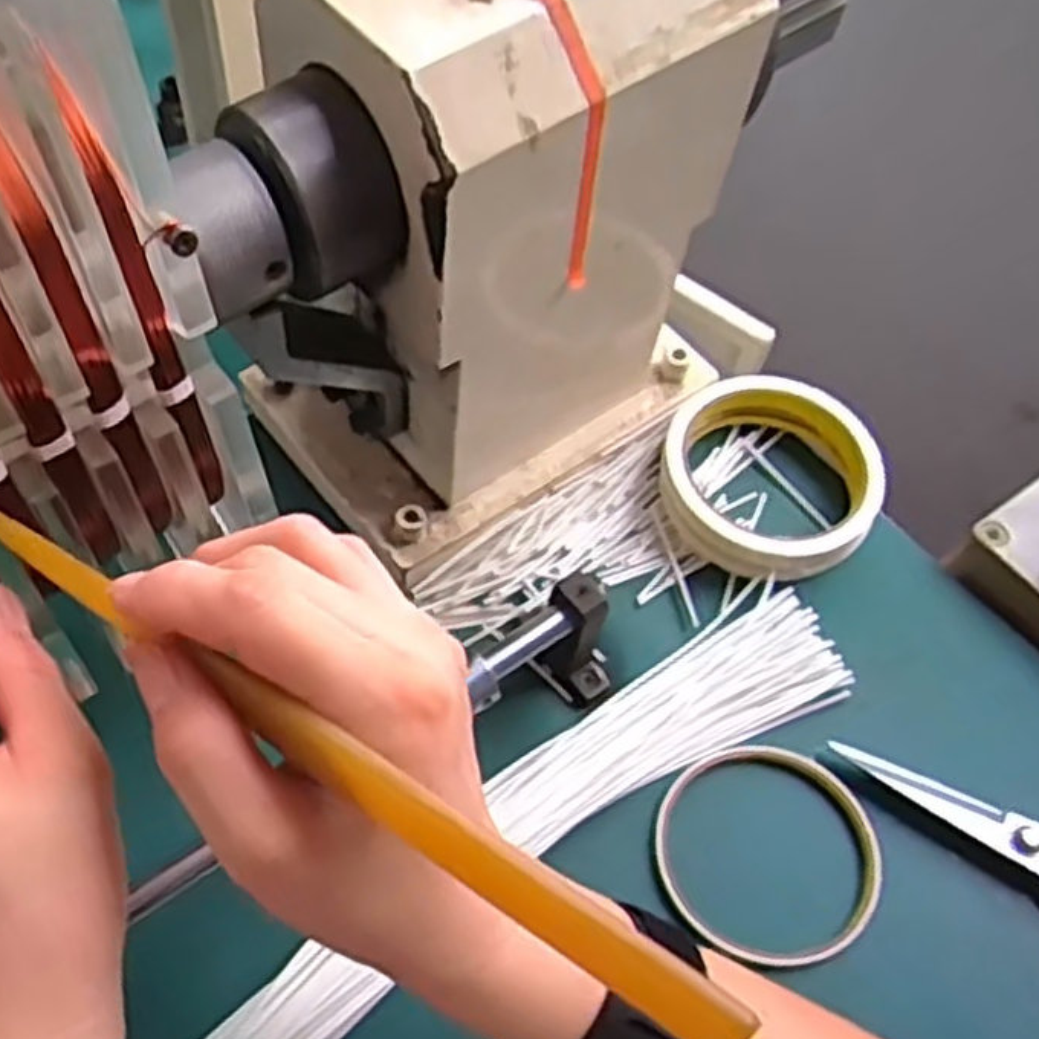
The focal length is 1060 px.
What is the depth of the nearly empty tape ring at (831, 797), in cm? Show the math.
Edges: (651, 861), (884, 862)
Actual size ≈ 8.7 cm
Apparent size = √((884 − 651)² + (862 − 861)²) = 233 px
Depth = focal length × actual size ÷ apparent size = 1060 × 8.7 ÷ 233 = 39.6 cm
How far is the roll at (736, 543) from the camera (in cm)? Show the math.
Edges: (659, 478), (885, 478)
Actual size ≈ 9.7 cm
Apparent size = 885 − 659 = 226 px
Depth = focal length × actual size ÷ apparent size = 1060 × 9.7 ÷ 226 = 45.5 cm
